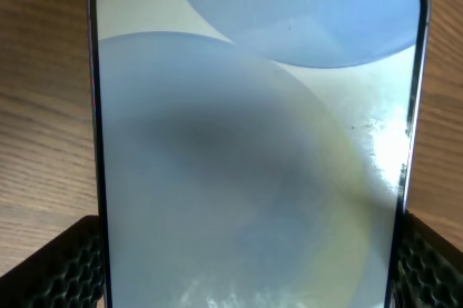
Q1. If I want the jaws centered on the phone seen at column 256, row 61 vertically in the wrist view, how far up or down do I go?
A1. Should be 0.046m up.

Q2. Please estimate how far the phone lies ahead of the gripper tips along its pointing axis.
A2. Close to 0.008m.

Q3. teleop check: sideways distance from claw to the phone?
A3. 0.005m to the right, approximately.

